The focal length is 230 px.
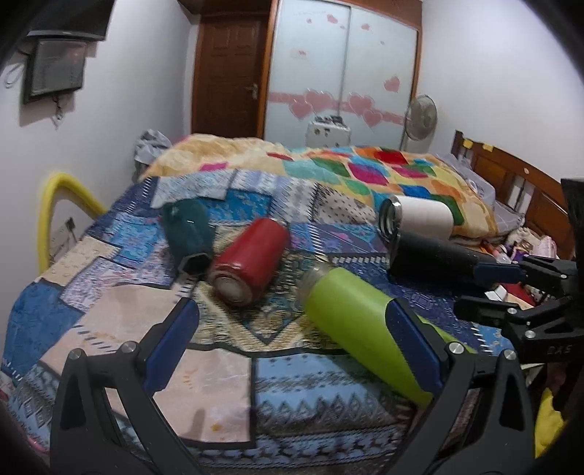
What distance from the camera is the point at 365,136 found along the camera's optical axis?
2.032m

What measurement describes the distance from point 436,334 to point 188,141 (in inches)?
36.16

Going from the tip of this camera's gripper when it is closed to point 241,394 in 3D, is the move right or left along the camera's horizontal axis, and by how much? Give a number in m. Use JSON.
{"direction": "left", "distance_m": 0.039}

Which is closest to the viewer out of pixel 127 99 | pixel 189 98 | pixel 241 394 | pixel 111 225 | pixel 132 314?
pixel 241 394

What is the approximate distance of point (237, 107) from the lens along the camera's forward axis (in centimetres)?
230.8

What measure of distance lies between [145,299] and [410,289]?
334 millimetres

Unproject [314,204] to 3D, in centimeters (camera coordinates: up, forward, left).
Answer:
(8.3, 59.9, -6.0)

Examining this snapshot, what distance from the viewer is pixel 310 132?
1.697m

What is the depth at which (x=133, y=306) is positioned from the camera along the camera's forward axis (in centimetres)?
20.0

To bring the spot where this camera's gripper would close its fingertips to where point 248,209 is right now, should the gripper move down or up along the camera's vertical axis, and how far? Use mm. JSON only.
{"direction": "up", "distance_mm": 99}

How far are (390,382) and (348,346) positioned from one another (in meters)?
0.050

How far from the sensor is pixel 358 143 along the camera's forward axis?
6.803 ft

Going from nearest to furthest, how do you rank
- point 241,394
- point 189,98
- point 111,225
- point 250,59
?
point 241,394 < point 111,225 < point 250,59 < point 189,98

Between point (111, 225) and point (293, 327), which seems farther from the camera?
point (111, 225)

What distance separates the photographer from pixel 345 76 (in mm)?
1707

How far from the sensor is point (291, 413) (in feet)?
0.429

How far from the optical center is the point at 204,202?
1.778ft

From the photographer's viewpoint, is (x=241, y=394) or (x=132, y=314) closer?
(x=241, y=394)

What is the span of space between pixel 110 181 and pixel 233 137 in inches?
67.63

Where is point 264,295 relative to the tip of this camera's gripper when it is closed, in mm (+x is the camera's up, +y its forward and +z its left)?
(-34, 119, 32)

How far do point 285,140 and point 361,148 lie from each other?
1.128m

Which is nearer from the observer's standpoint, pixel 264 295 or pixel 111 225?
pixel 264 295

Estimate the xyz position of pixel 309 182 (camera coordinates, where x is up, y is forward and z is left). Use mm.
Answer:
(144, 606, -47)

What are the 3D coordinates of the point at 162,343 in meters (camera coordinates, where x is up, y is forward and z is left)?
(-0.041, 0.069, 0.050)

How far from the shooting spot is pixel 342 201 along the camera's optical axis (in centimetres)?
61.6

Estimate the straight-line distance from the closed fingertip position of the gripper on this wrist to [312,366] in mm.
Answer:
90

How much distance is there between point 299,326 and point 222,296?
3.35 inches
